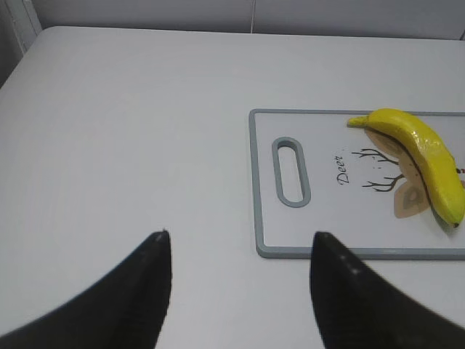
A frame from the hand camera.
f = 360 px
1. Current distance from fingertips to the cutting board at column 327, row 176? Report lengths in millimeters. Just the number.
342
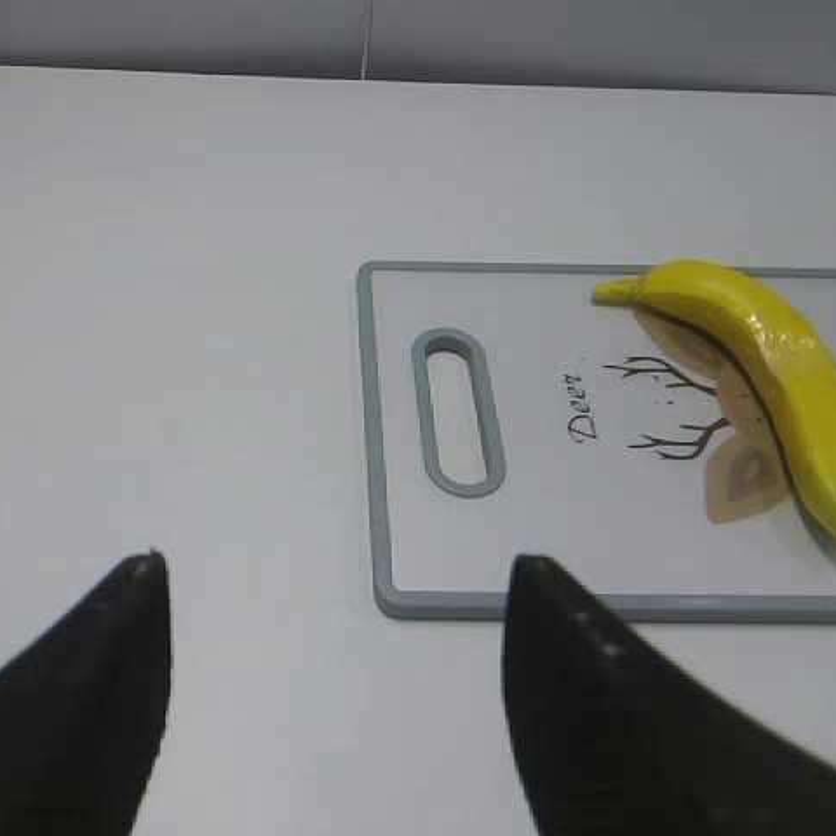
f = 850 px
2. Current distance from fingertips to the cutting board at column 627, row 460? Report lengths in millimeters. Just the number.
341
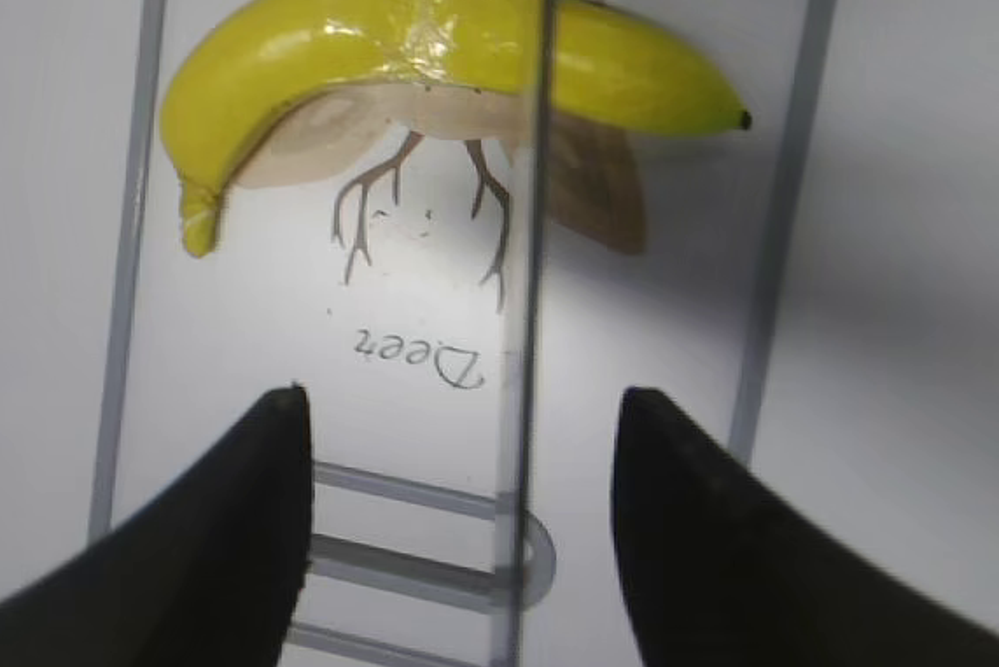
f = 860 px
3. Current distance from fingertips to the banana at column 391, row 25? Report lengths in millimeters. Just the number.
168
